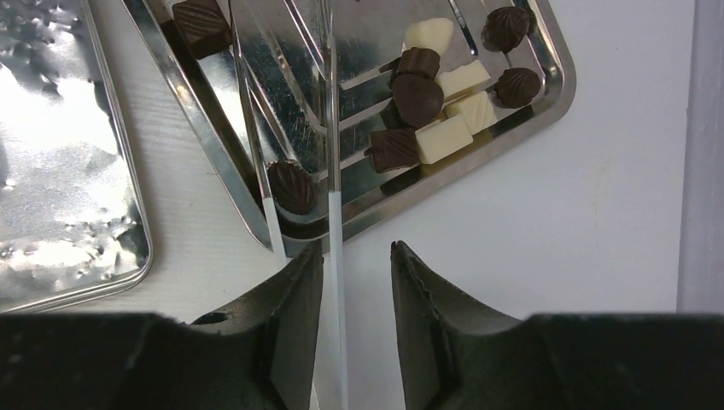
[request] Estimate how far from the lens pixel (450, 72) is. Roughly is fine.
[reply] 235 mm.
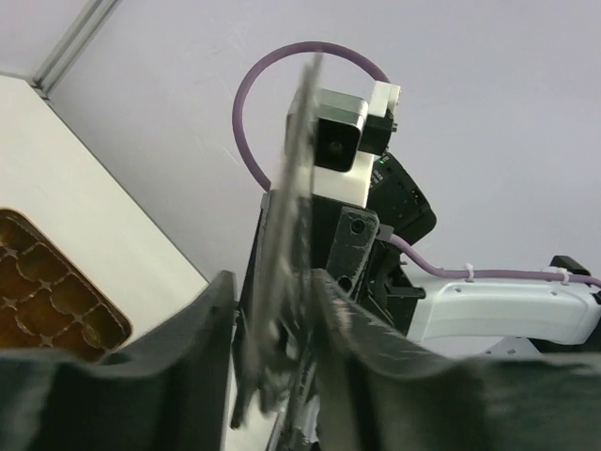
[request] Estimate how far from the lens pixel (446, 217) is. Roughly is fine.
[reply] 721 mm.
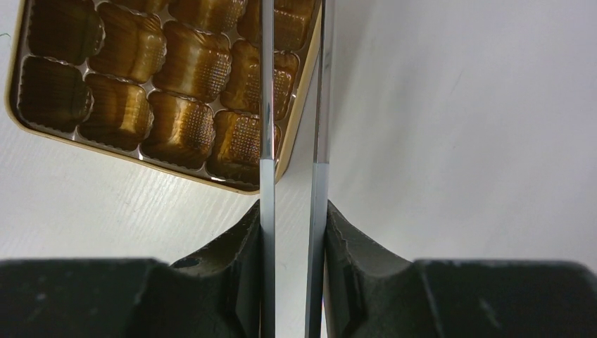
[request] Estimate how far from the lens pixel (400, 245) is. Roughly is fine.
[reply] 243 mm.
